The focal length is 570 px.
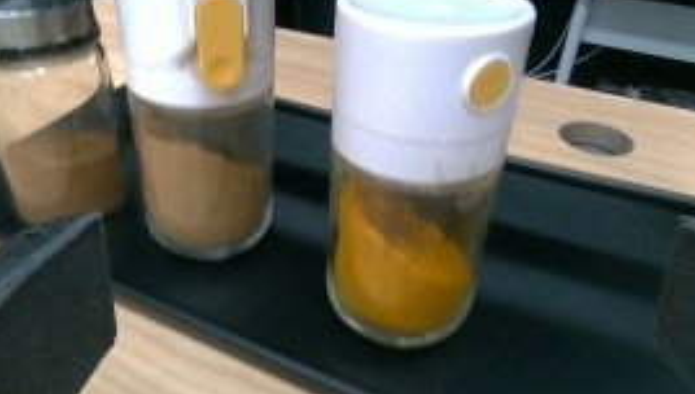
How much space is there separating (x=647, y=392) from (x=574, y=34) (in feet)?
4.960

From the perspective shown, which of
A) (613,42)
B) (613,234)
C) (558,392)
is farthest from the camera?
(613,42)

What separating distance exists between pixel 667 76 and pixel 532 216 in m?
1.752

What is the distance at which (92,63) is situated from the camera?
0.241 m

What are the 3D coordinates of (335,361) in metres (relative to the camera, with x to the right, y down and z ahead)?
(-0.005, 0.062, 0.213)

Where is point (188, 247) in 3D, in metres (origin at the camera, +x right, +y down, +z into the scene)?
(-0.070, 0.022, 0.247)

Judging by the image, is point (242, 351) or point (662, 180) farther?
point (662, 180)

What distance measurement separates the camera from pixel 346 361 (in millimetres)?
214

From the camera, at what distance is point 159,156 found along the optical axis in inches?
8.67

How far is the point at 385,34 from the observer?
154 mm

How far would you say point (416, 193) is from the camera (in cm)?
17.8

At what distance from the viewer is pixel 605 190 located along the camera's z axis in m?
0.313

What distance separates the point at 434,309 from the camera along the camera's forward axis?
20.6 cm

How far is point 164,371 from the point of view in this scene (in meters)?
0.219

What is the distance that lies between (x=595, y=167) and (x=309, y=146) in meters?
0.171

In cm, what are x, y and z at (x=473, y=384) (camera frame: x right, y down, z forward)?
(4.6, 6.8, 20.6)

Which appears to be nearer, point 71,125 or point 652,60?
point 71,125

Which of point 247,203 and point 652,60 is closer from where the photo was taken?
point 247,203

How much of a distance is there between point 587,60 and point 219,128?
175.9 centimetres

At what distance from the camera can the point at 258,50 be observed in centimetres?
19.5

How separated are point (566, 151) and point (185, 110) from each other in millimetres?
247

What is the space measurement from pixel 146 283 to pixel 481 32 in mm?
175

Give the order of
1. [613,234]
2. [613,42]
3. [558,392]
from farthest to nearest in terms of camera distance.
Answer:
[613,42], [613,234], [558,392]
